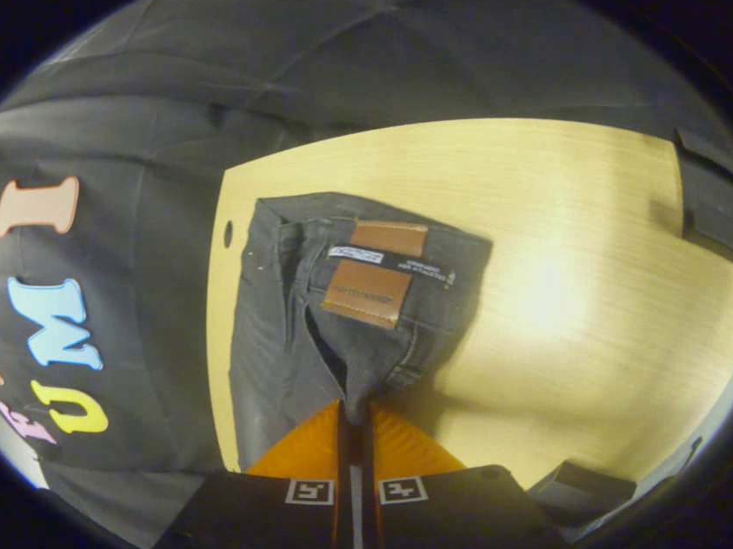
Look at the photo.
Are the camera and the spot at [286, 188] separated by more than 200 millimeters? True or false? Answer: true
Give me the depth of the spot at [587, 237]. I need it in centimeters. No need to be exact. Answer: 10
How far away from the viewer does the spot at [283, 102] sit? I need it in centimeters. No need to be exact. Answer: 55
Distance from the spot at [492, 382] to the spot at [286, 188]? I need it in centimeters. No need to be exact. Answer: 30
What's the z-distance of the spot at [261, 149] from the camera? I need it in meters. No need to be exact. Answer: 0.74
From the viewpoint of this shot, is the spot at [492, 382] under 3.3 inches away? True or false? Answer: false
